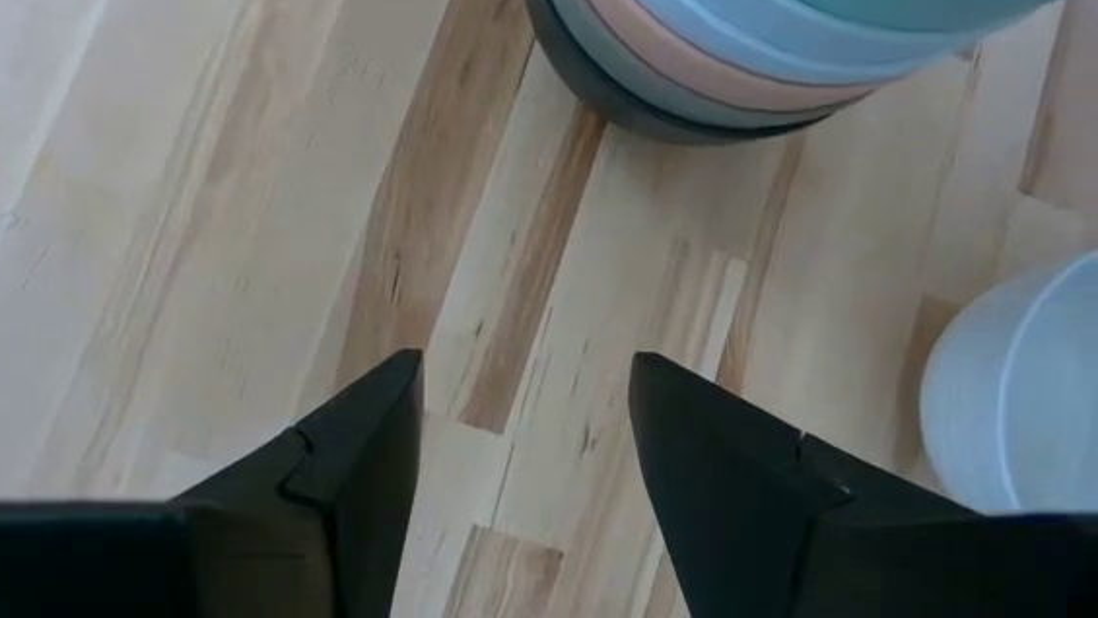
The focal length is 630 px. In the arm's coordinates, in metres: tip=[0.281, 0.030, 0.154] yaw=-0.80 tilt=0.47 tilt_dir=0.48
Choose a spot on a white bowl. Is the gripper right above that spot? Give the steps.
White bowl: pixel (974, 426)
Where the gripper would land: (450, 356)
Gap right in the image ≈ 0.201 m
Gap up in the image ≈ -0.028 m
Image right, in the arm's axes = (cos(yaw), sin(yaw)) = (cos(-0.80), sin(-0.80)) = (0.697, -0.717)
Image up, in the arm's axes = (-sin(yaw), cos(yaw)) = (0.717, 0.697)
Move = gap right × image right + gap up × image up = 0.201 × (0.697, -0.717) + (-0.028) × (0.717, 0.697) = (0.120, -0.164) m
Goal = tip + move = (0.281, 0.030) + (0.120, -0.164) = (0.401, -0.134) m
Distance to move = √(0.120² + (-0.164)²) = 0.203 m
Lined up (within 0.02 m)? 0.203 ≥ 0.02, so no
